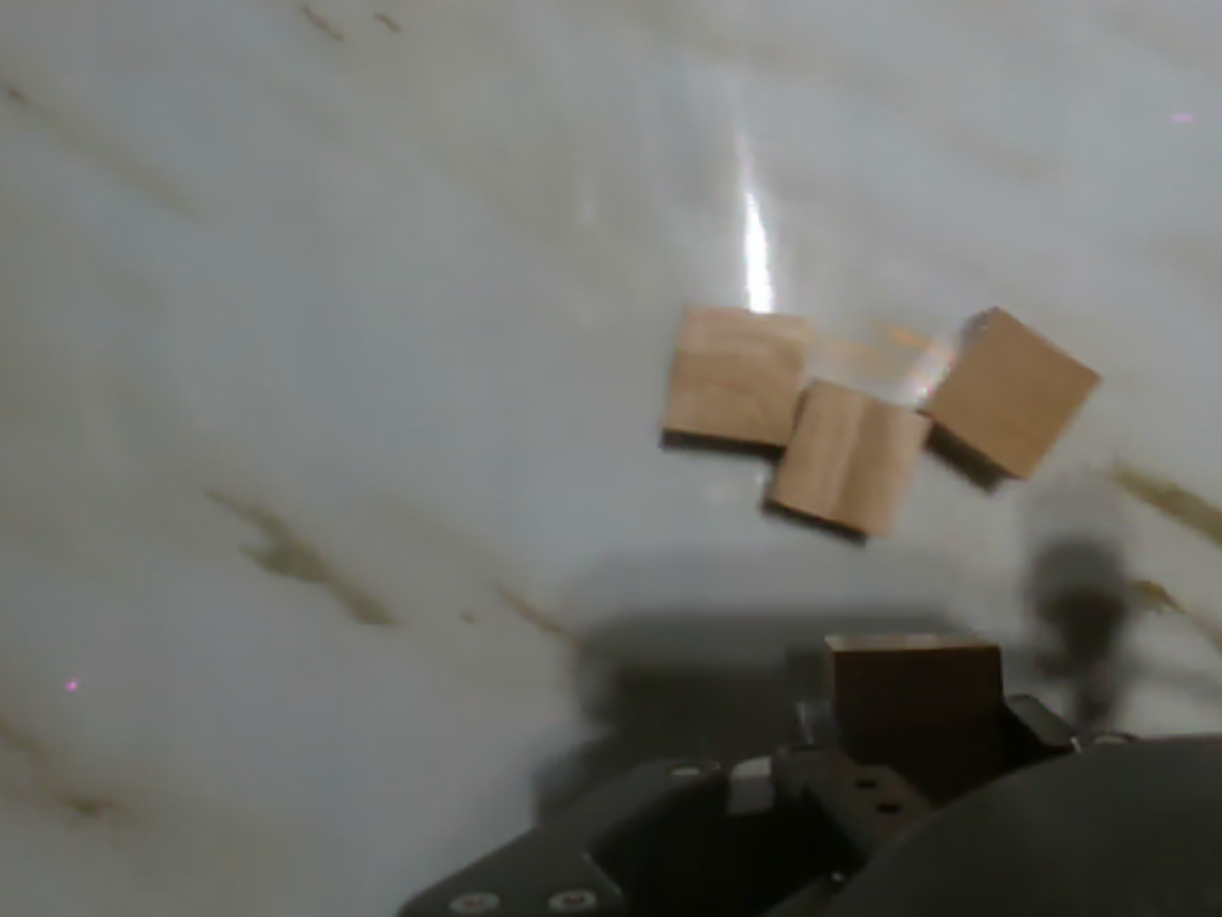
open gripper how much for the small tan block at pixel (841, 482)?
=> Around 2.8 cm across.
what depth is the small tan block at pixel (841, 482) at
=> The camera is 26.3 cm from the small tan block at pixel (841, 482).
